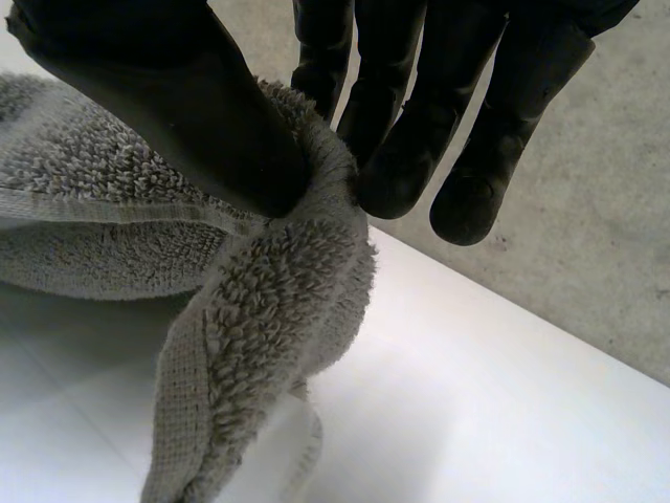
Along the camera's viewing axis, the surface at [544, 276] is 23.3 in out.
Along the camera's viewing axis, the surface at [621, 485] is 12.8 in out.
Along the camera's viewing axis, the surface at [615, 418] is 16.4 in out.
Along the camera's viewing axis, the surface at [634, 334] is 21.5 in out.
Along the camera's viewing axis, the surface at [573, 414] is 15.7 in out.
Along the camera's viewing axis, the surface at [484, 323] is 20.4 in out.
